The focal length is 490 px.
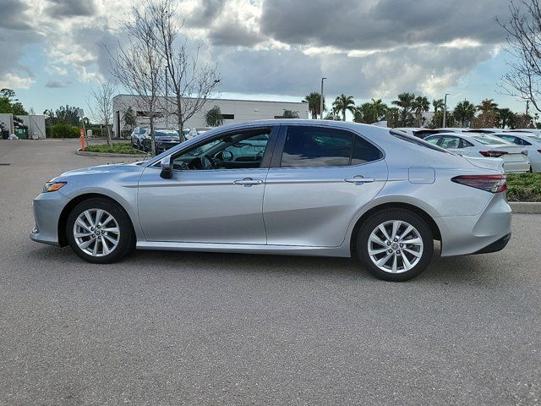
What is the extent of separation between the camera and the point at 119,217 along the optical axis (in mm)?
5270

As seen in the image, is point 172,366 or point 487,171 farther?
point 487,171

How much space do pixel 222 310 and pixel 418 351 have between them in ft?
5.22

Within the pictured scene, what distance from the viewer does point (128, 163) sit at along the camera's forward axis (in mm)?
5750

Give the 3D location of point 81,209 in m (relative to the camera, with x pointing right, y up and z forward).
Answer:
(-2.08, -0.07, 5.36)

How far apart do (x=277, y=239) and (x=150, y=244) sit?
139cm

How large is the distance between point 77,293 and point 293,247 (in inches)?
82.7

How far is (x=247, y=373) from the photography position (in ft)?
9.94

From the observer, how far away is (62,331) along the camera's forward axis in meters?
3.60

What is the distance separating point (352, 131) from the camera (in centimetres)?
502

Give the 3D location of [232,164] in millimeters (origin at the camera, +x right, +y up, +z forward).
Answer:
(-399, 407, 5164)

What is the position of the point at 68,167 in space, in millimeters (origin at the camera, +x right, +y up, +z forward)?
(-7678, 1336, 18562)

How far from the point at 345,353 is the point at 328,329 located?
0.40 m

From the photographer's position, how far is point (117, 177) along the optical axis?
17.4ft

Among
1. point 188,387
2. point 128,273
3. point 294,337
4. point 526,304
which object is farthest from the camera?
point 128,273

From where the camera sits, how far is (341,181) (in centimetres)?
480

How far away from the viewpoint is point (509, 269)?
17.4 feet

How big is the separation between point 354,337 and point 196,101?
15.6 meters

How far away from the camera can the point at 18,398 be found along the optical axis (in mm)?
2730

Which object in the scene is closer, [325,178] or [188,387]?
[188,387]

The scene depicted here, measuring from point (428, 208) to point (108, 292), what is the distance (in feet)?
10.2

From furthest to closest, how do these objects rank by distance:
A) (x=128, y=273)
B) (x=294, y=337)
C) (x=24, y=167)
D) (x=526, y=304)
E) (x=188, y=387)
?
1. (x=24, y=167)
2. (x=128, y=273)
3. (x=526, y=304)
4. (x=294, y=337)
5. (x=188, y=387)

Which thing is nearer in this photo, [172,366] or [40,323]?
[172,366]
